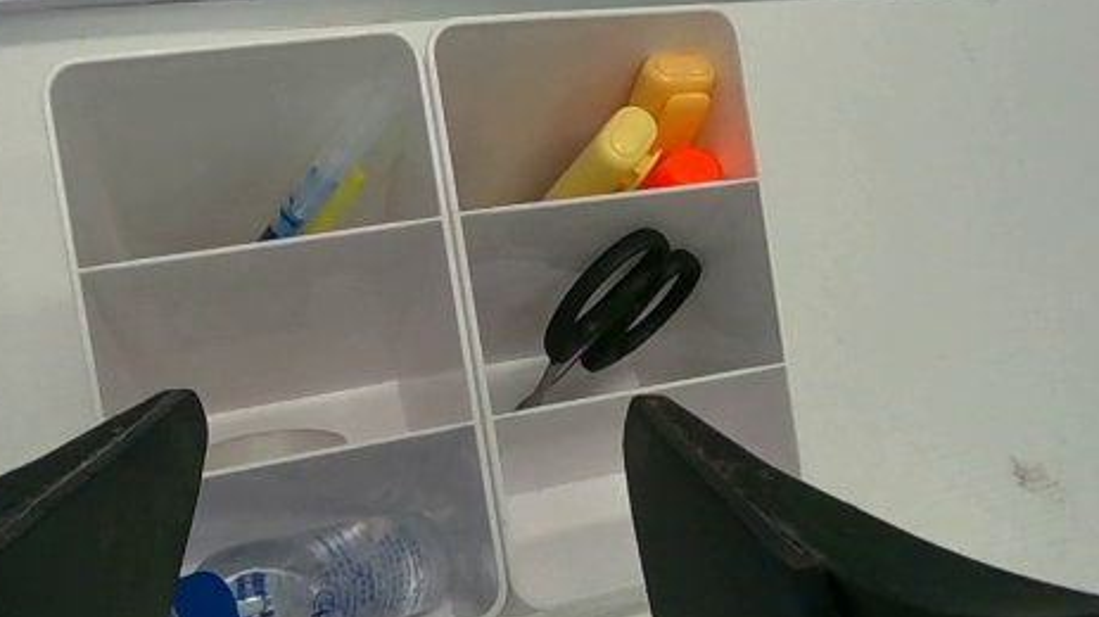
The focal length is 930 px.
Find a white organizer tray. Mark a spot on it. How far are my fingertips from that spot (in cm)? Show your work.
Where the fingertips would meet: pixel (413, 412), depth: about 14.9 cm
White organizer tray: pixel (388, 333), depth: about 29.1 cm
Forward = object depth - fingertip depth = 29.1 - 14.9 = 14.2 cm
Right of the fingertips: about -1.3 cm
Down from the fingertips: about -0.9 cm
Distance = sqrt(forward^2 + right^2 + down^2) = sqrt(14.2^2 + (-1.3)^2 + (-0.9)^2) = 14.3 cm
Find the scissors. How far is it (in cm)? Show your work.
Pixel: (587, 333)
Opposite edges: (540, 380), (671, 249)
Apparent size = sqrt((671 - 540)^2 + (380 - 249)^2) = 185 px
Real size: about 5.8 cm
Depth = focal length * real size / apparent size = 930 * 5.8 / 185 = 29.2 cm
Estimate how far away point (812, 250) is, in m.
0.40
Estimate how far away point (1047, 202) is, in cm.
43.7
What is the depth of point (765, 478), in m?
0.11
